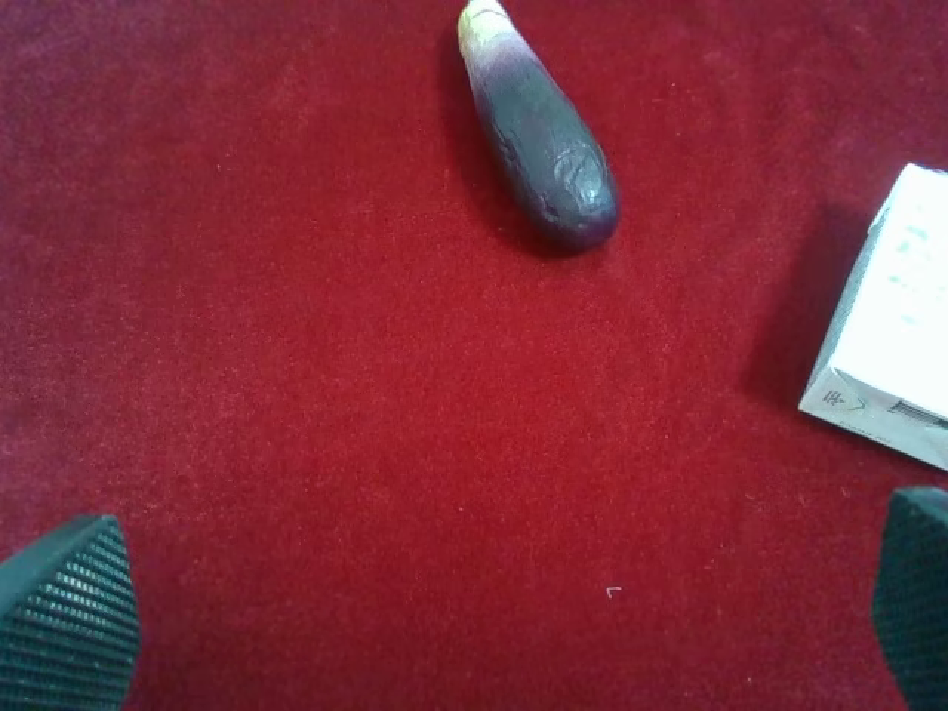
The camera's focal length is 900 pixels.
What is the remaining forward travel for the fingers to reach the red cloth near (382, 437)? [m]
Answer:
About 0.234 meters
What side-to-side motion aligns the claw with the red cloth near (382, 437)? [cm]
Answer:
Left: 4.1 centimeters
